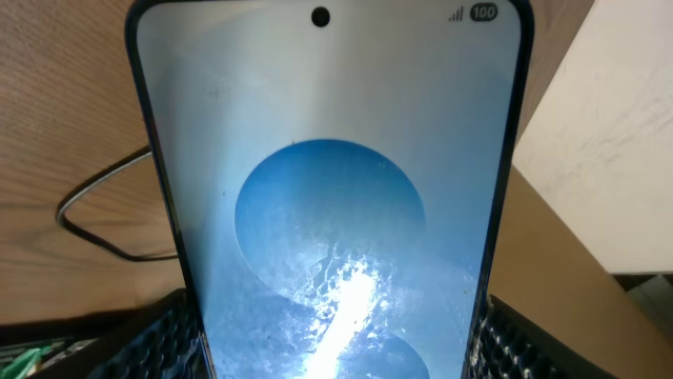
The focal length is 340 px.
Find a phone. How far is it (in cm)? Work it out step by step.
Pixel: (330, 105)
Opposite edges: (162, 189), (504, 189)
Span in the image = 504 - 162 = 342 px
True span ≈ 7.4 cm
Depth = focal length · true span / span in the image = 340 · 7.4 / 342 = 7.4 cm
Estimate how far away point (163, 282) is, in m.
0.458
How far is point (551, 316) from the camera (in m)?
0.793
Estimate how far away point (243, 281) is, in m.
0.084
